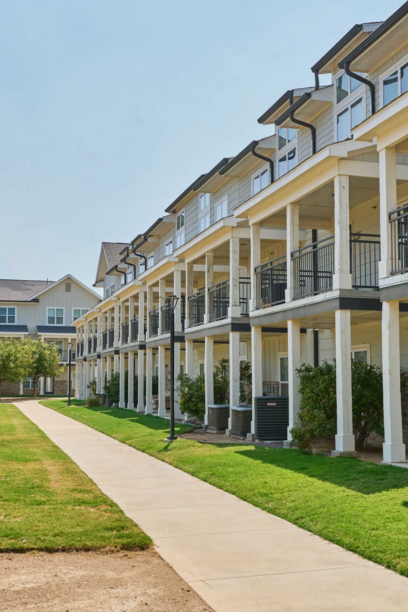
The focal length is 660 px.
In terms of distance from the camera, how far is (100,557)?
695 centimetres

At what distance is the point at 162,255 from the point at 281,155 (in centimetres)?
1440

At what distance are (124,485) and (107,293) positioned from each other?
38265mm

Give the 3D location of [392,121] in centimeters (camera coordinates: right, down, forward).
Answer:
(328, -322, 1151)

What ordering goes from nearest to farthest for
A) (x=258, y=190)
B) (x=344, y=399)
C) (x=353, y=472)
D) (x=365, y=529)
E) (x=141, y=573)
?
(x=141, y=573) → (x=365, y=529) → (x=353, y=472) → (x=344, y=399) → (x=258, y=190)

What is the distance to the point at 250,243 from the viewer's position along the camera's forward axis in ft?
67.6

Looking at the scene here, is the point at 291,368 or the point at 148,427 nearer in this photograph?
the point at 291,368

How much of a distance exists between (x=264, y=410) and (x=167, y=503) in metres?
7.18

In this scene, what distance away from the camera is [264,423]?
16.7 meters

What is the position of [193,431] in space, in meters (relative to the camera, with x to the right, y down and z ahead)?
(-0.32, 3.93, 20.56)

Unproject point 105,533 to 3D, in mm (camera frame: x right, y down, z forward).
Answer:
(-1165, 2706, 7778)

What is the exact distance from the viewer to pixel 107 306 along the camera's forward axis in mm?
40619

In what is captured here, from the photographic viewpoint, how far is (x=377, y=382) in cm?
1402

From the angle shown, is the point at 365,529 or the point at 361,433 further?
the point at 361,433

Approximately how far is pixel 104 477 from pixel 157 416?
14801mm

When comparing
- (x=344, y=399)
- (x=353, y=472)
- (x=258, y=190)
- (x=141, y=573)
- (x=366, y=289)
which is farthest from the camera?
(x=258, y=190)

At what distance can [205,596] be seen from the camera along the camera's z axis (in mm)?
5700

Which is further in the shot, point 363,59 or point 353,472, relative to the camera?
point 363,59

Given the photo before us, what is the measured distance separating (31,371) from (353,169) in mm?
41217

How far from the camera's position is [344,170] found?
13485mm

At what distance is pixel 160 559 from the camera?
6872 mm

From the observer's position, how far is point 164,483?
11.6 m

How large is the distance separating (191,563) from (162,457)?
813 cm
